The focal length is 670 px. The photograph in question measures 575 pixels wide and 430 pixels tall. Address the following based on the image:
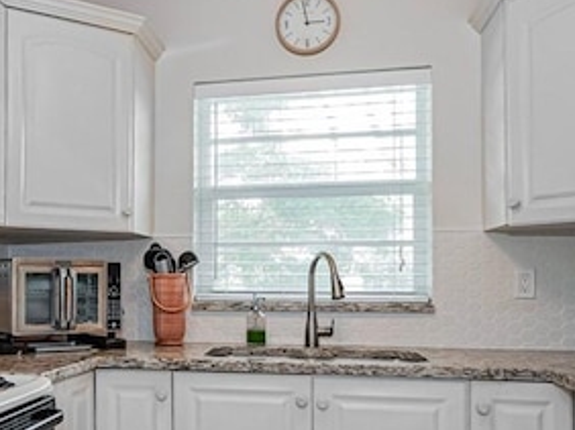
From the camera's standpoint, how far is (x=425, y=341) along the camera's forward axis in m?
2.72

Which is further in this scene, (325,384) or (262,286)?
(262,286)

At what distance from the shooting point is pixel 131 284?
2796 millimetres

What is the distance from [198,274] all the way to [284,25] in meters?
1.09

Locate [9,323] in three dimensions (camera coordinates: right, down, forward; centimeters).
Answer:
(-98, 38, 222)

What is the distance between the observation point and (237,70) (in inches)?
115

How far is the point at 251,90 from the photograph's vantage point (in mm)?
2906

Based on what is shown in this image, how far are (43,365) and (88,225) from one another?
2.21 feet

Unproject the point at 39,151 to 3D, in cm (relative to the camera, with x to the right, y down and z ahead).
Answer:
(-89, -23, 233)

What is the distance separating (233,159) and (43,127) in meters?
0.85

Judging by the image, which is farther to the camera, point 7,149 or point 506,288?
point 506,288

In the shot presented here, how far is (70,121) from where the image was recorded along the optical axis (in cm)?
241

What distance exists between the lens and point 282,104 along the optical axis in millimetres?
2915

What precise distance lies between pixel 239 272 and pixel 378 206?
0.62m

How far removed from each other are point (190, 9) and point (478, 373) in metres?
1.88

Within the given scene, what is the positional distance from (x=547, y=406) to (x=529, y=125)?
89cm

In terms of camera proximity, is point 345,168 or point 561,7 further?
point 345,168

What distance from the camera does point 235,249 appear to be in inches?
112

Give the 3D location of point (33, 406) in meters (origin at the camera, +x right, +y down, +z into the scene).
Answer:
(-0.61, 0.46, 1.51)

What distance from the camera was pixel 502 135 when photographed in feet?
8.18

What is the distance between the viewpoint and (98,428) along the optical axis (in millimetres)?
2119
